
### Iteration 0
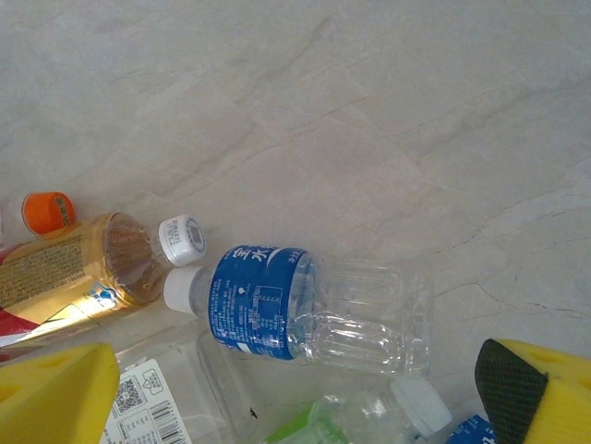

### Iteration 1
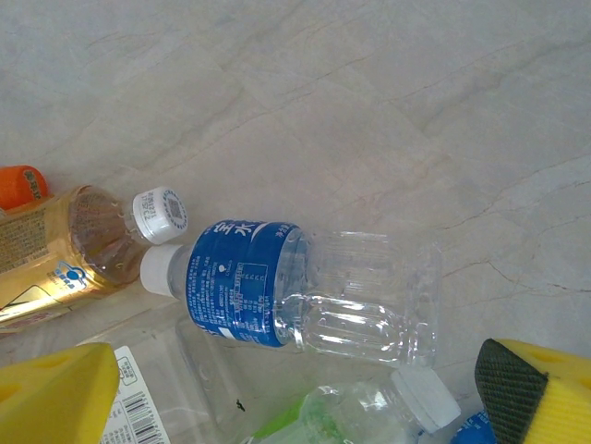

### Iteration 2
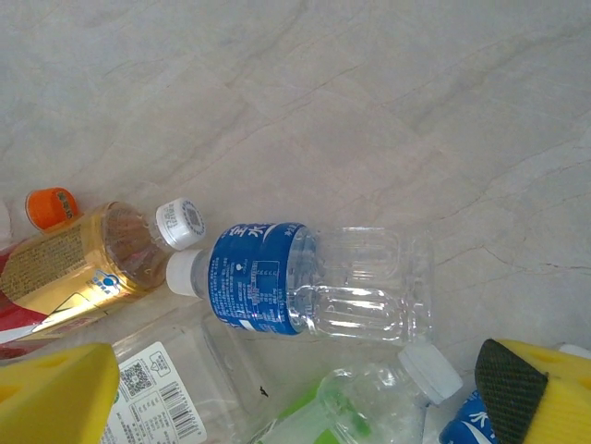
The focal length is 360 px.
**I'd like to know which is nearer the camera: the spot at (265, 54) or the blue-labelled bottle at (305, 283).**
The blue-labelled bottle at (305, 283)

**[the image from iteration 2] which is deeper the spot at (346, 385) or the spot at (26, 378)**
The spot at (346, 385)

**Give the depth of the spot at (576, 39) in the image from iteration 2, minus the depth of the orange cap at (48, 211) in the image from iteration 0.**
-0.035 metres

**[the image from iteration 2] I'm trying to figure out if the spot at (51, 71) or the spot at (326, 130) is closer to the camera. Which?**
The spot at (326, 130)

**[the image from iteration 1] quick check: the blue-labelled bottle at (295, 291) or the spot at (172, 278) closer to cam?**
The blue-labelled bottle at (295, 291)

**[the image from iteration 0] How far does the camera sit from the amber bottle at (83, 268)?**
About 0.206 metres

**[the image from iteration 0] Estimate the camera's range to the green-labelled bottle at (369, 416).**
About 0.224 metres

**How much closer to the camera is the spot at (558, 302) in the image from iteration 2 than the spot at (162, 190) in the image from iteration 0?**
0.063 metres

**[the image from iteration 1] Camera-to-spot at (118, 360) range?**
About 0.184 metres

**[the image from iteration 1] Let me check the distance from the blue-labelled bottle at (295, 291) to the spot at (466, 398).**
About 0.123 metres

